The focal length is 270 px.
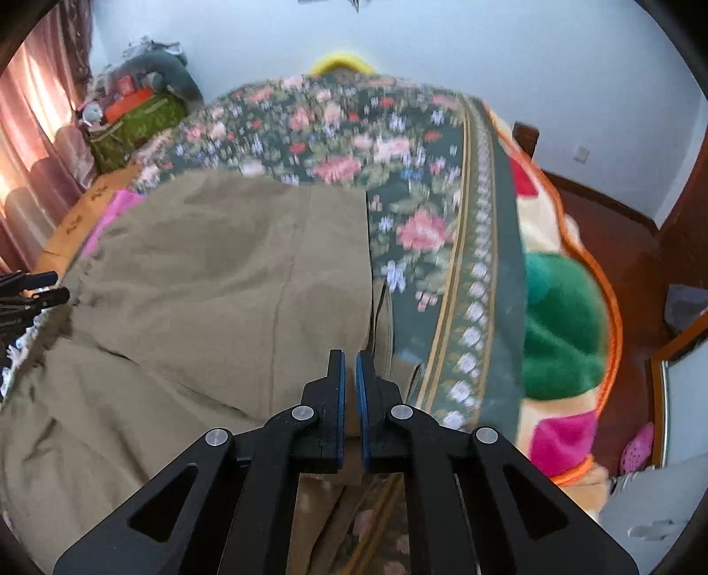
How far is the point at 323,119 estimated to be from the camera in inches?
16.19

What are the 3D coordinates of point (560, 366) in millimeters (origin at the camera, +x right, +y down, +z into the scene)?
(144, 49, 137)

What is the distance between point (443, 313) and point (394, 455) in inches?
4.95

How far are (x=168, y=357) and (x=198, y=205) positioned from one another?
6.58 inches

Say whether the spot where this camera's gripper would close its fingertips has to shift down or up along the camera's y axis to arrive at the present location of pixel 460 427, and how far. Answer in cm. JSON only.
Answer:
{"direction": "down", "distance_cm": 3.7}

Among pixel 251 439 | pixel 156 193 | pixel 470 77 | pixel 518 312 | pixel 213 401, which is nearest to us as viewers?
pixel 251 439

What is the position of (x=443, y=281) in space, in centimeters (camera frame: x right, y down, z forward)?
(7.1, -0.8, 19.1)

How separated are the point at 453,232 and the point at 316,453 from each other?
21.0 cm

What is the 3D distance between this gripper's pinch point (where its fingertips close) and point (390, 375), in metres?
0.034

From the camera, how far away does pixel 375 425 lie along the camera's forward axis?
0.250 ft

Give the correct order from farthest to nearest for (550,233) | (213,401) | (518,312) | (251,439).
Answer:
(550,233)
(518,312)
(213,401)
(251,439)

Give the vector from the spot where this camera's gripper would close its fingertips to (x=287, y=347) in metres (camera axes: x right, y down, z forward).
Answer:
(-0.034, -0.006, 0.019)

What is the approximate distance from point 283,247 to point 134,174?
717mm

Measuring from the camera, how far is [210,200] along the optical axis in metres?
0.249

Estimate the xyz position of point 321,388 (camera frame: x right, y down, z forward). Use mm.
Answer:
(-9, 34, 93)

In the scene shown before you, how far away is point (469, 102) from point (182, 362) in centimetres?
56.1

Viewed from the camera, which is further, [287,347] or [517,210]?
[517,210]

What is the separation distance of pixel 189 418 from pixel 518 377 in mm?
201

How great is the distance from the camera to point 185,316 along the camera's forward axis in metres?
0.171

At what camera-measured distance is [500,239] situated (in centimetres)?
20.3

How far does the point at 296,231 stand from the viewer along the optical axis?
0.794 feet

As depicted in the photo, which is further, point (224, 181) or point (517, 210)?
point (224, 181)

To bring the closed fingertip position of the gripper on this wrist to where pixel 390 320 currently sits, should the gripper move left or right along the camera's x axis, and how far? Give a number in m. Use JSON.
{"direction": "right", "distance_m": 0.027}

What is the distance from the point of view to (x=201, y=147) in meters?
0.462

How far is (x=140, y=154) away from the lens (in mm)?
694

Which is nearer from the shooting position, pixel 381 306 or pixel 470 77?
pixel 381 306

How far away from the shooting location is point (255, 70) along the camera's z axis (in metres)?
1.002
